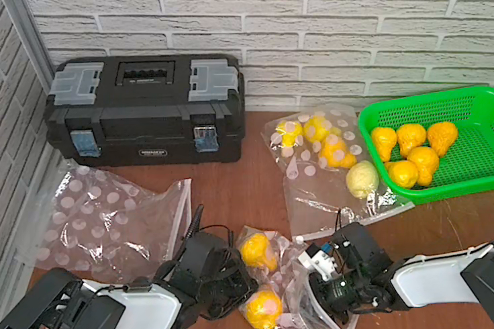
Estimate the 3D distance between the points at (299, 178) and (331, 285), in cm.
30.6
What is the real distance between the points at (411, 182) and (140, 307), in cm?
65.6
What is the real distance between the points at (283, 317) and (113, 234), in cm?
39.0
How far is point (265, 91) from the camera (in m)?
1.23
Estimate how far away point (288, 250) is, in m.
0.95
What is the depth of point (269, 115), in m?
1.22
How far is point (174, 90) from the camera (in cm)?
102.1
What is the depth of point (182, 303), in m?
0.68
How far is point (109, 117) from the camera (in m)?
0.98
